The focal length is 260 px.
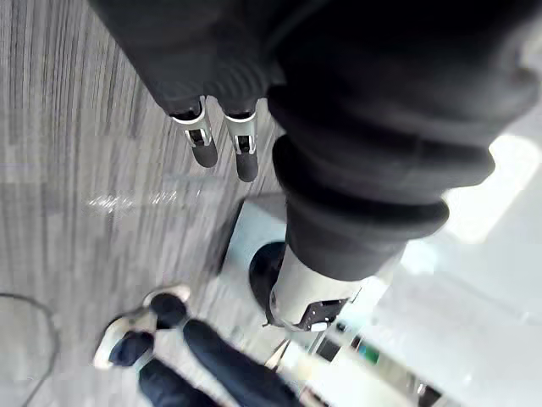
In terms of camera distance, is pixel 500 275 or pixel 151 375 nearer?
pixel 151 375

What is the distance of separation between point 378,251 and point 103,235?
789 millimetres

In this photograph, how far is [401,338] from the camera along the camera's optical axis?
1.475 meters

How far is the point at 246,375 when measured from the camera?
34.03 inches

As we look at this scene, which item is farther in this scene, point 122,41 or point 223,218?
point 223,218

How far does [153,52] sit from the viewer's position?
0.073 m

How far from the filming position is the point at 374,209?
7.8cm

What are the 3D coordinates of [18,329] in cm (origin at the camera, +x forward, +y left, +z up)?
(63.3, 64.7, -28.7)

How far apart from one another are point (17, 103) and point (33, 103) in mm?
23

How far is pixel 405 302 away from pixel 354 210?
1573 mm

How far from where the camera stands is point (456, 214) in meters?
1.242

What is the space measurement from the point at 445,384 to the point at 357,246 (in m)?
1.917

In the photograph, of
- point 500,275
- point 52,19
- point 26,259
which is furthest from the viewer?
point 500,275

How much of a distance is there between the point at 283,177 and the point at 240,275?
1178 millimetres

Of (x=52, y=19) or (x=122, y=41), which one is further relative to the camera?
(x=52, y=19)

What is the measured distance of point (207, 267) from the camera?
1.107 metres

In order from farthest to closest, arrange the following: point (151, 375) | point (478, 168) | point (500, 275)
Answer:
point (500, 275) > point (151, 375) > point (478, 168)

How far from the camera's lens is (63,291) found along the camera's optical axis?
0.686 m

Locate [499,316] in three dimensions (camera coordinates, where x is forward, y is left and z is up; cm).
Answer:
(129.9, -110.5, -51.8)

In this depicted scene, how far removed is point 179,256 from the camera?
3.111 feet

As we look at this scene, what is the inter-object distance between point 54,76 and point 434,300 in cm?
168.3

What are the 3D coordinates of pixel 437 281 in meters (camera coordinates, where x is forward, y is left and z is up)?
(1.342, -0.820, -0.351)

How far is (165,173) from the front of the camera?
750 mm
